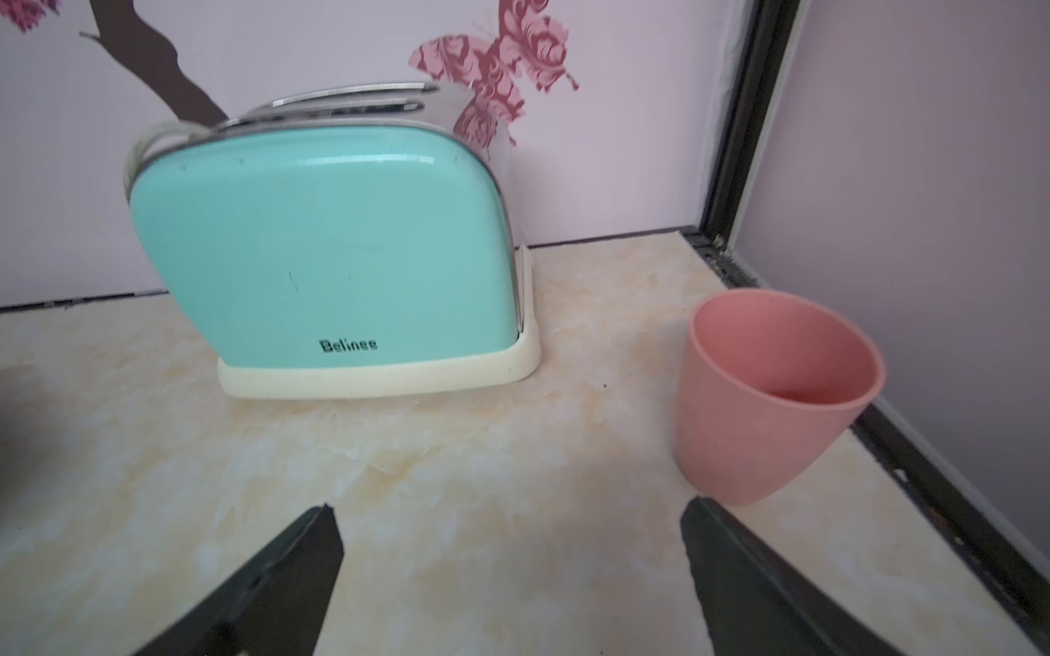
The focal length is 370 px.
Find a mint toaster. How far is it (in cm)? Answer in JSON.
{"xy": [322, 226], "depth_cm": 22.9}
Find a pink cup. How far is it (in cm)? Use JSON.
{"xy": [782, 367], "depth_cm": 21.0}
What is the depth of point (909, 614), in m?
0.183
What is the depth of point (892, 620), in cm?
18.2
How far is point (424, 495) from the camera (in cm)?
25.0
